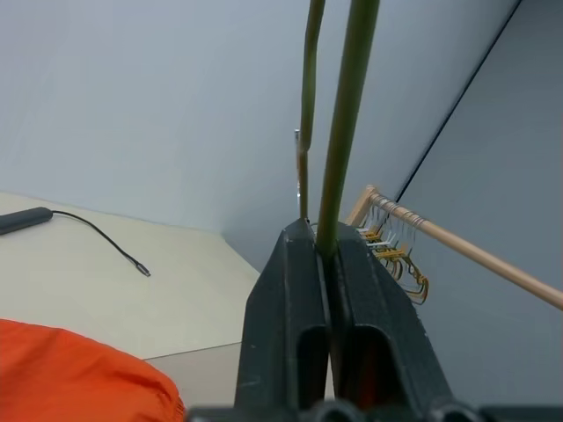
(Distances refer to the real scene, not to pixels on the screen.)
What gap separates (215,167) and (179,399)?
553 millimetres

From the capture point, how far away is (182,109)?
669 mm

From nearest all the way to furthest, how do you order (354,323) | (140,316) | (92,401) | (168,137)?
(354,323) → (92,401) → (140,316) → (168,137)

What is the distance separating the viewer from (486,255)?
1.963ft

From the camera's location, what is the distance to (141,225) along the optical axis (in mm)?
736

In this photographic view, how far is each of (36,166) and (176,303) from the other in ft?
1.026

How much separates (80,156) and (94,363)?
1.329 feet

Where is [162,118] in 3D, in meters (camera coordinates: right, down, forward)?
(-0.223, -0.180, 0.651)

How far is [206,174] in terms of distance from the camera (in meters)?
0.785

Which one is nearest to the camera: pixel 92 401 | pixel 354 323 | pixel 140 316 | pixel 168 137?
pixel 354 323

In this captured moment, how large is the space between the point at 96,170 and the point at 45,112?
0.407 feet

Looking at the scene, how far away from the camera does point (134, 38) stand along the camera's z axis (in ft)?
1.814

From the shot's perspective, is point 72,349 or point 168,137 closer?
point 72,349

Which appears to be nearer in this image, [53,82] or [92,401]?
[92,401]

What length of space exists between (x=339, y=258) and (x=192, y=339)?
449 millimetres

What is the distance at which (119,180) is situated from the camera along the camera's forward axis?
65.1cm

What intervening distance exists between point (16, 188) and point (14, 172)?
0.027m

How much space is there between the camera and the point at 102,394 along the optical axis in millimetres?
284

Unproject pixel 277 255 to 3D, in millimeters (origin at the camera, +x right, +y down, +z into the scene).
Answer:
(-1, 9, 74)

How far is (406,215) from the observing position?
0.697 metres

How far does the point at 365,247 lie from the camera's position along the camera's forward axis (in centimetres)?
7.4

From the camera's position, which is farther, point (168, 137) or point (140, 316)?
point (168, 137)

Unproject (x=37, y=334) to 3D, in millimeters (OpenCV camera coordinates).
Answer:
(-212, 105, 300)
